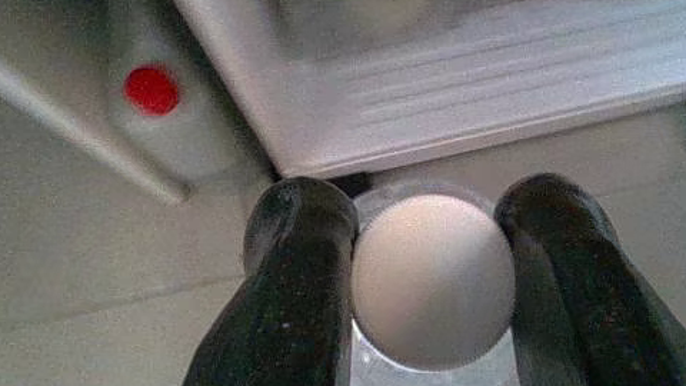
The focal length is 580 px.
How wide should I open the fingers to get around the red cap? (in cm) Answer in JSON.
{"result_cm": 4.2}
